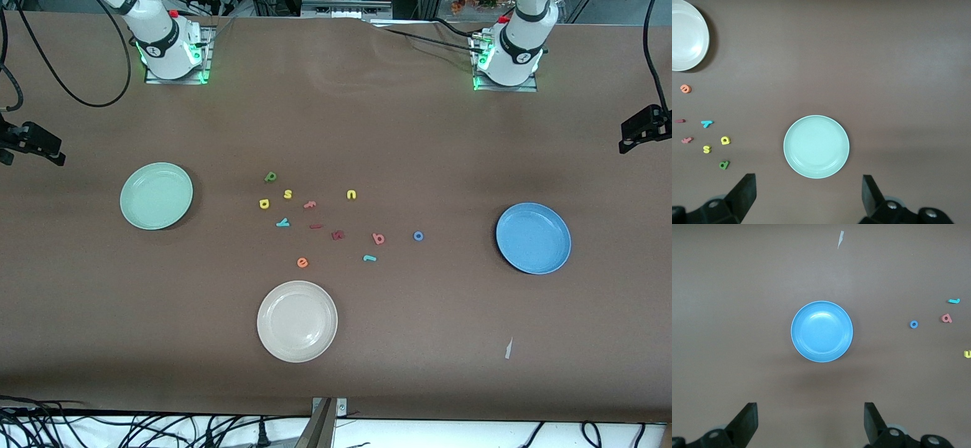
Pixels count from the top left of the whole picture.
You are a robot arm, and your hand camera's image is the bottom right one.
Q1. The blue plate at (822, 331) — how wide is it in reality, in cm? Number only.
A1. 19.8

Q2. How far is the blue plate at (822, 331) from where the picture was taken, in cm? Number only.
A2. 59.1

